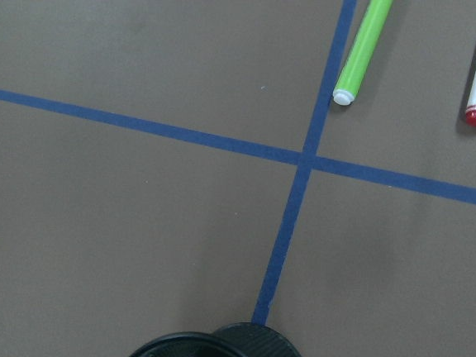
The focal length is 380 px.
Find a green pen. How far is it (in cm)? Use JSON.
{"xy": [352, 74], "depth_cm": 26.1}
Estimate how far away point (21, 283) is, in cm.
31.5
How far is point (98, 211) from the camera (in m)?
0.31
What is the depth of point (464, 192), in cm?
23.6
